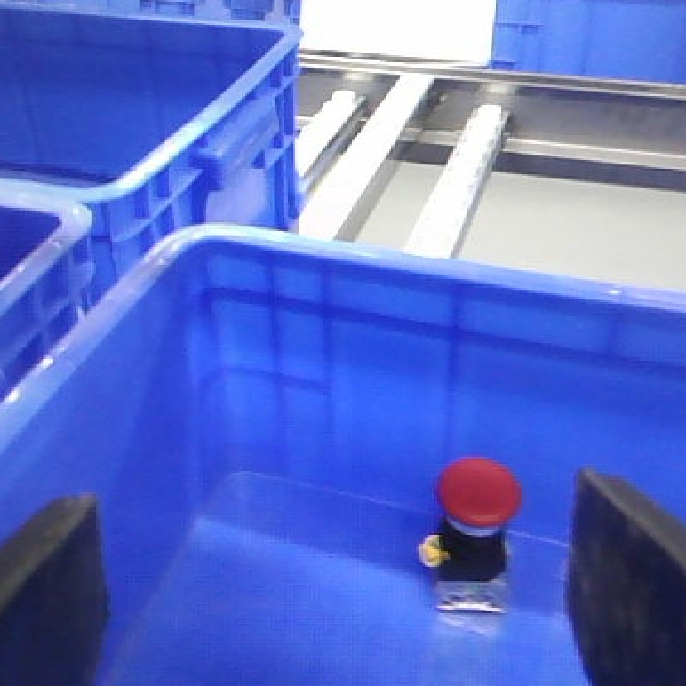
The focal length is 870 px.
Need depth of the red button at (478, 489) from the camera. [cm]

38.8 cm

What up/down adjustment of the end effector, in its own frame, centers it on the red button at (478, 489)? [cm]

13.9 cm down

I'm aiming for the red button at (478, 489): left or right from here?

Right

